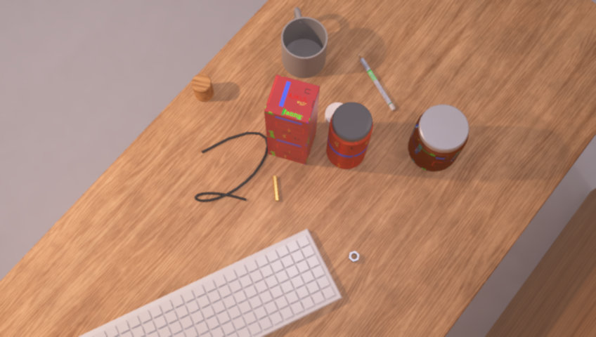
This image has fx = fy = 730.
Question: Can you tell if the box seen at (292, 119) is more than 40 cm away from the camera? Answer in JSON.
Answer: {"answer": true}

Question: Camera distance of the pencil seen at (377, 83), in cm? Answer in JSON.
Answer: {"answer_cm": 132}

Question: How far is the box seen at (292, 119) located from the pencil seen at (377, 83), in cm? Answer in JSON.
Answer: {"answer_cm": 29}

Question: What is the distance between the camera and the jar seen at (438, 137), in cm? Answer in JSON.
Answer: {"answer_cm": 118}

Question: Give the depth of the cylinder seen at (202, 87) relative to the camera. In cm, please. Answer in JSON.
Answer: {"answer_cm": 128}

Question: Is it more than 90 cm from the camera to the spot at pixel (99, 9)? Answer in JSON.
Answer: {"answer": true}

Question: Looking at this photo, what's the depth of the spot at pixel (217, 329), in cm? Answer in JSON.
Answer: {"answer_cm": 118}

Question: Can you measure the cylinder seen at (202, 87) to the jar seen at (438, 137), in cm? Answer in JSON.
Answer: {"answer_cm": 41}

